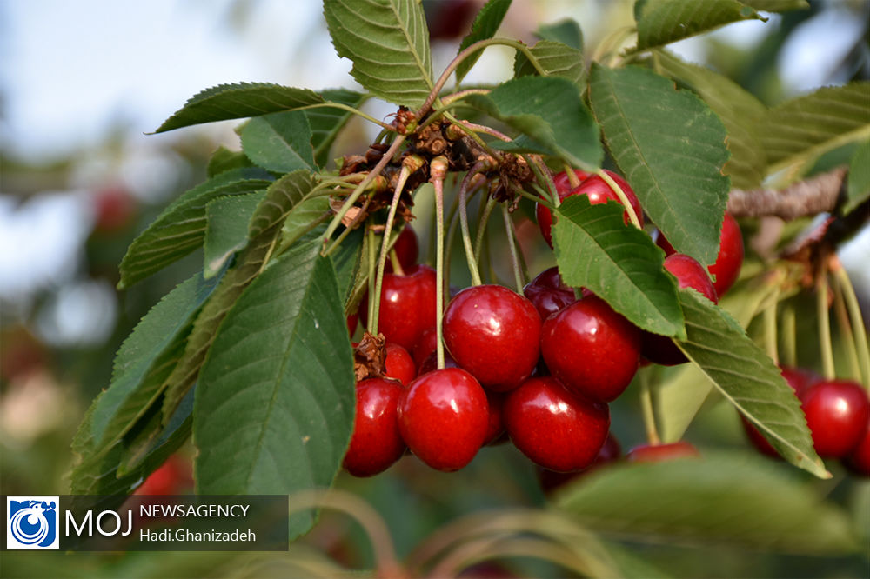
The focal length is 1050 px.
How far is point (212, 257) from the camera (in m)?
0.214
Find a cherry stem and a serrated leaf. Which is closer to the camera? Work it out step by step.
Cherry stem: at (438, 183), depth ≈ 26.0 cm
Serrated leaf: at (711, 506), depth ≈ 18.9 cm
Depths: 18.9 < 26.0
Answer: serrated leaf
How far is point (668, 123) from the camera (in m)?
0.254
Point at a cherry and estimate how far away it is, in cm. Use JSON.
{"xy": [684, 280], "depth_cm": 22.3}
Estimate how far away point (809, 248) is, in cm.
35.8
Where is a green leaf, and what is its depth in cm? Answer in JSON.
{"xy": [277, 385], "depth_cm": 22.3}
